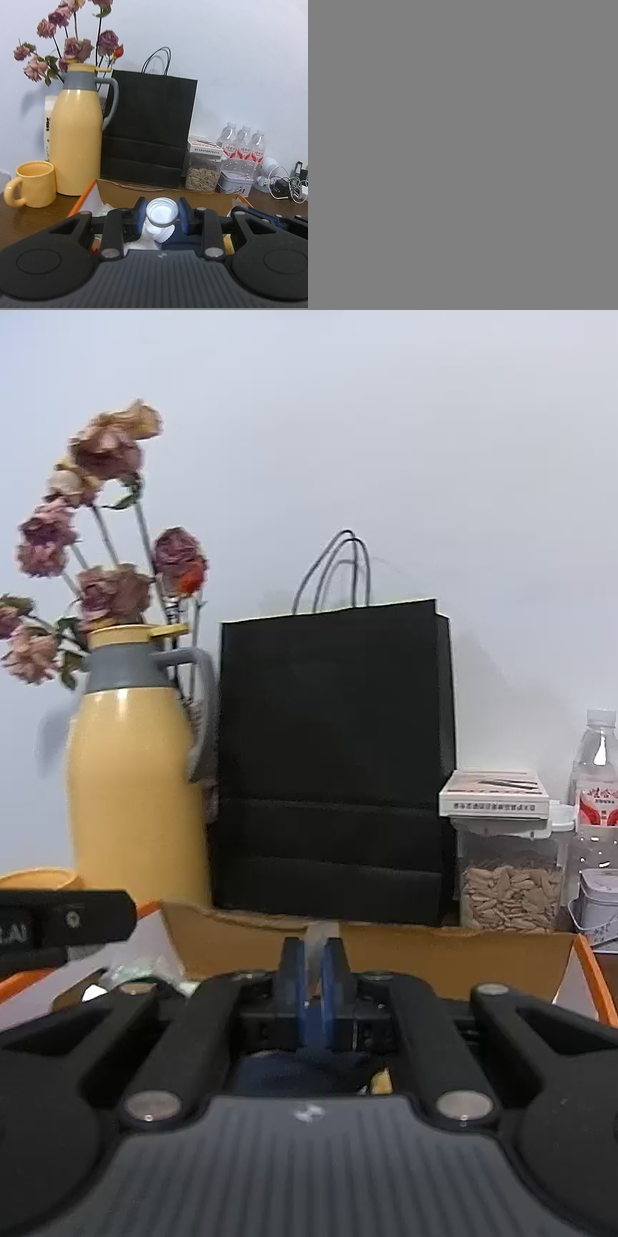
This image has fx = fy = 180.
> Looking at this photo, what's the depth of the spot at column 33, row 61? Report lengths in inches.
13.7 in.
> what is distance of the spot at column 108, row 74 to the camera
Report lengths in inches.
20.8 in.
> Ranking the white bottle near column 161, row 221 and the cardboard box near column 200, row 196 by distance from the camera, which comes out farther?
The cardboard box.
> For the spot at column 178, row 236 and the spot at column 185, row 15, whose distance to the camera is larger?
The spot at column 185, row 15.
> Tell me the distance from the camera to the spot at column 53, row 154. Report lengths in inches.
14.7 in.
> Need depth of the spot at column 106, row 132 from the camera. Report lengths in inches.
20.5 in.
